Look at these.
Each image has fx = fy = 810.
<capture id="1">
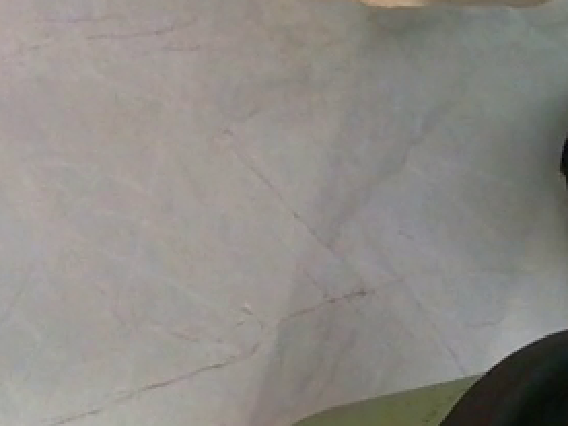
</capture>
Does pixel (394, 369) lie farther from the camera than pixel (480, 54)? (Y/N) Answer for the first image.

N

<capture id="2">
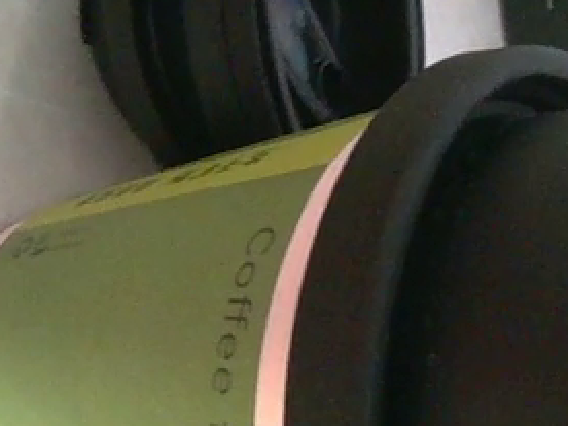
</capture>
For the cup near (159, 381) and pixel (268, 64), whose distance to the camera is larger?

pixel (268, 64)

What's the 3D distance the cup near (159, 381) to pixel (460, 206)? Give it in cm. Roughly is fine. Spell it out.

four centimetres

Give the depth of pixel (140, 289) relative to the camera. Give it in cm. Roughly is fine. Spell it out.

ten centimetres

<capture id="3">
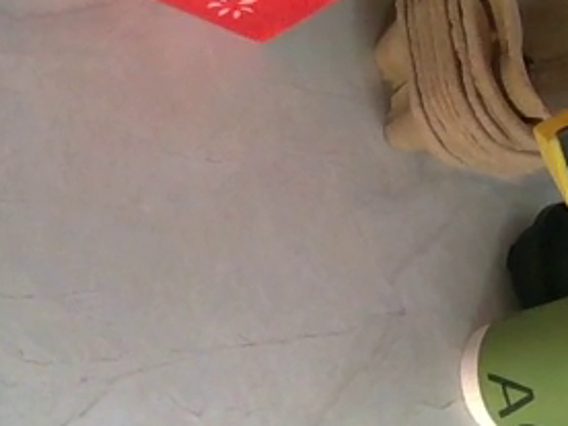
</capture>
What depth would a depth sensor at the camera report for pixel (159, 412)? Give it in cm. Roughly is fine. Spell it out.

thirty-one centimetres

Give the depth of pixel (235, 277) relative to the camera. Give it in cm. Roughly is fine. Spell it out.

thirty-five centimetres

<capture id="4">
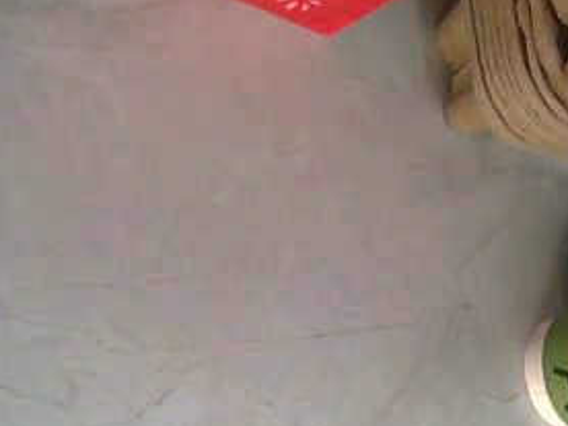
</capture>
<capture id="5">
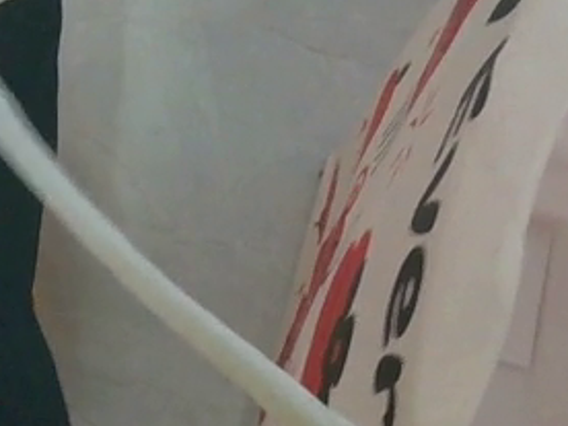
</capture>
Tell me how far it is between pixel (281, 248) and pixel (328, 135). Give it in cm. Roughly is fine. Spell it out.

six centimetres

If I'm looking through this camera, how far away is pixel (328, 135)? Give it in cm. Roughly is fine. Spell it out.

thirty-seven centimetres

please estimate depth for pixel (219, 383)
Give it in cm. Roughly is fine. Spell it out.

thirty-three centimetres

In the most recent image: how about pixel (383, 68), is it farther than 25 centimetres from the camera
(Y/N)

Y

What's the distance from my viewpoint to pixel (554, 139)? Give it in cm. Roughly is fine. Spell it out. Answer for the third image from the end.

twenty-eight centimetres

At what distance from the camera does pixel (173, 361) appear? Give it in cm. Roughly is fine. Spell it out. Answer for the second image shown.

nine centimetres

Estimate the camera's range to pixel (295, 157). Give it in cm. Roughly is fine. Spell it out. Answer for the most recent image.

thirty-six centimetres

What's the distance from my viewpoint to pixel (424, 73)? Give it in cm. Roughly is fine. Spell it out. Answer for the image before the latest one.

forty-two centimetres

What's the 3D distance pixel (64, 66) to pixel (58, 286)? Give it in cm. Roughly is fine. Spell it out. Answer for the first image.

six centimetres

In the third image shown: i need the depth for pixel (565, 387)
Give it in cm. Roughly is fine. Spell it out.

thirty-six centimetres

